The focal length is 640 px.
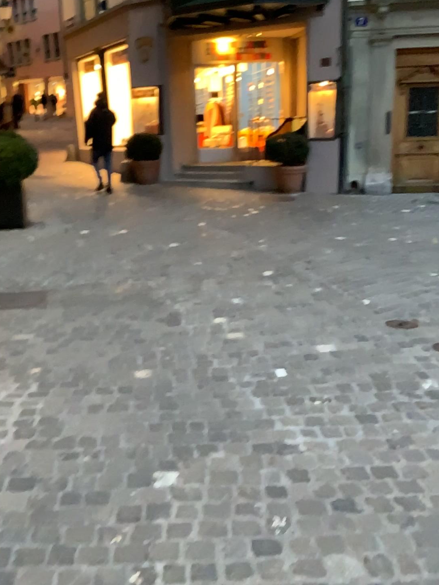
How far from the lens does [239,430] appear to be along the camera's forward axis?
2.77 meters

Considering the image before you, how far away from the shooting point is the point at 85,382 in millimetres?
3228

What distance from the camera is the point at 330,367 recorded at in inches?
137

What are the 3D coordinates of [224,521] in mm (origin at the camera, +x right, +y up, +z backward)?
(15, -752, -2149)

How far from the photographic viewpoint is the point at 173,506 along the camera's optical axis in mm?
2229

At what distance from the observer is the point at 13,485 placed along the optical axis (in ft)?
7.63

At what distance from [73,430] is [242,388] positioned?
87 centimetres

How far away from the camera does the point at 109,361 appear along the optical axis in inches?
138

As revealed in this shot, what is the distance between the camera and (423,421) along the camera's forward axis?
9.36 ft

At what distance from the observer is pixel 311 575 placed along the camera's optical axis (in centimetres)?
190

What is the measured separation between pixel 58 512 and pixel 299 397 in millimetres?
1332

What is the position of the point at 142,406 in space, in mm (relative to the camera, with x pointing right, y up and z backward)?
(-353, -528, -2980)

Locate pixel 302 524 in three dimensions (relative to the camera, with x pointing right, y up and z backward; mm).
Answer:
(269, -752, -2130)

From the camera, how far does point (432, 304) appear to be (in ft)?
14.9
